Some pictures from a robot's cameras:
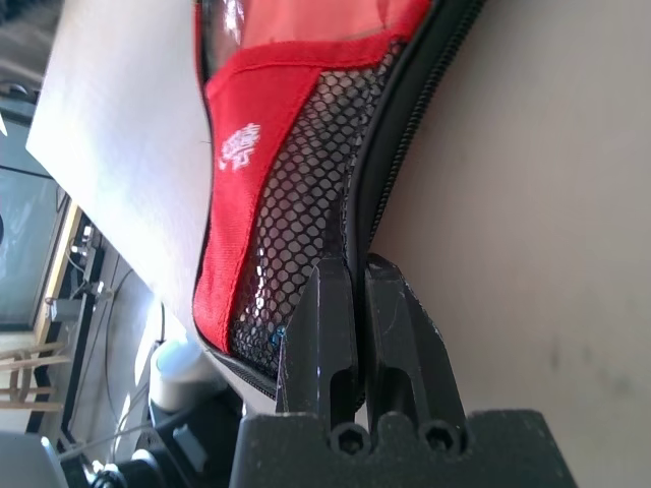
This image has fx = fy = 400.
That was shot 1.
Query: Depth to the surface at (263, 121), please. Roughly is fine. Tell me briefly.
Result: Around 0.14 m.
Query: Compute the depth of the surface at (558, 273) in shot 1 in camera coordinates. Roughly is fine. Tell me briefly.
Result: Looks like 0.10 m.
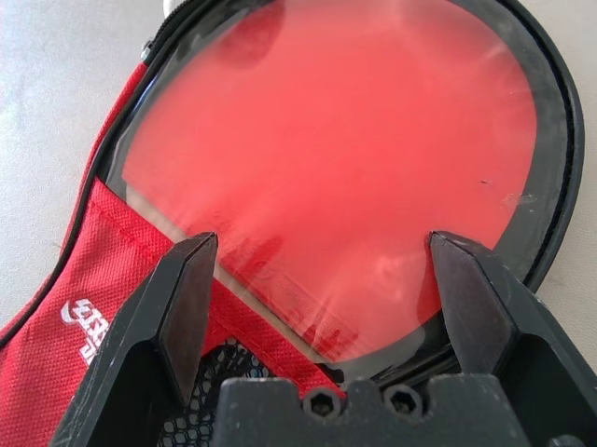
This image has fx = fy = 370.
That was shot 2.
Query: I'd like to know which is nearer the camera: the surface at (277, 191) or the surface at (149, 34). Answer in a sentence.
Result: The surface at (277, 191) is nearer.
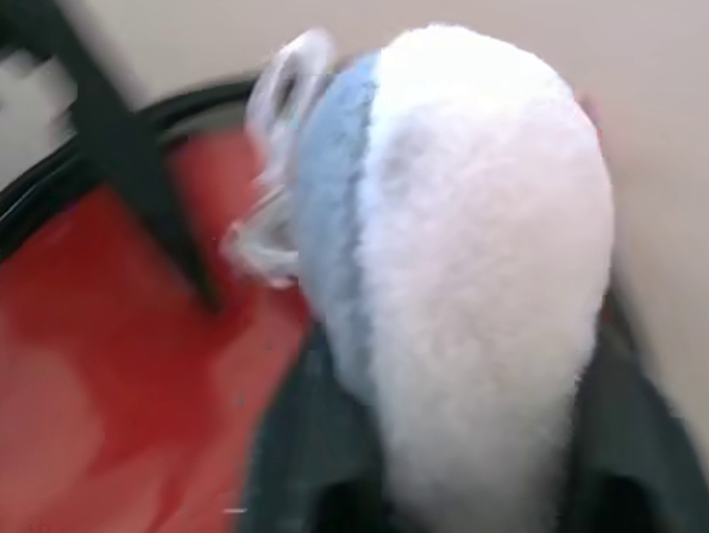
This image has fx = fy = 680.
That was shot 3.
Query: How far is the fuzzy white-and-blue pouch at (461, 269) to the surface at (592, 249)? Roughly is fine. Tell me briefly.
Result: roughly 0.02 m
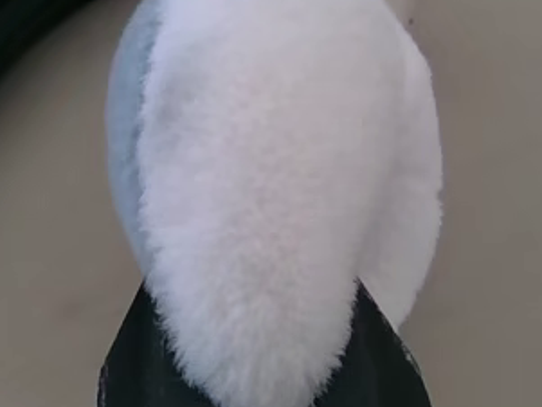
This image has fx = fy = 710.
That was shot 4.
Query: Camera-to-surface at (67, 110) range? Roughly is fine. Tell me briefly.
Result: 0.16 m from the camera.
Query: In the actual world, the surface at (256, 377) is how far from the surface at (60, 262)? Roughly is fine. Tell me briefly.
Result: Just about 0.09 m.
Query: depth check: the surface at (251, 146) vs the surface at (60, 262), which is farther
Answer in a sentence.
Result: The surface at (60, 262) lies farther out.
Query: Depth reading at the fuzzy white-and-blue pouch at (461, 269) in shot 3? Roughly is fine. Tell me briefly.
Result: 0.09 m or so.
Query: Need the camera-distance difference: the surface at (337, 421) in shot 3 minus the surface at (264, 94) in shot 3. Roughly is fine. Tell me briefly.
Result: Around -0.09 m, I think.
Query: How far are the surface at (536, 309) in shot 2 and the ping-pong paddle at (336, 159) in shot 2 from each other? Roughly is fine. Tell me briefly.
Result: 0.08 m
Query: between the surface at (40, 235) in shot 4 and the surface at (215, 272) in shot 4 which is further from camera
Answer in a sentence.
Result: The surface at (40, 235) in shot 4 is the more distant one.
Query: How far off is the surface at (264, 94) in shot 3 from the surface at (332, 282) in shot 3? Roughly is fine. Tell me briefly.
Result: About 0.09 m apart.
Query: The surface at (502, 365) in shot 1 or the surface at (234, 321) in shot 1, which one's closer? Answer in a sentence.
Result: The surface at (502, 365) in shot 1 is in front.
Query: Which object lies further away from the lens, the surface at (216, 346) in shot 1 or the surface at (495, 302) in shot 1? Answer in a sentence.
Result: That would be the surface at (216, 346) in shot 1.
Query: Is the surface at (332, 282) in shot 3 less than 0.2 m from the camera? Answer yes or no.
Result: Yes.
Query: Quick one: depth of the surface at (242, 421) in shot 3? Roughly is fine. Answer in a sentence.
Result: I'd estimate 0.16 m.
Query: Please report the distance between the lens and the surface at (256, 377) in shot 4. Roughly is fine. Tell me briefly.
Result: Roughly 0.08 m from the viewpoint.
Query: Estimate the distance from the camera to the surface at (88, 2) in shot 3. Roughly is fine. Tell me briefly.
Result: 0.22 m, roughly.
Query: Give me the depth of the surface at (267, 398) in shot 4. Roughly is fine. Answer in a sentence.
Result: The surface at (267, 398) in shot 4 sits about 0.08 m away.
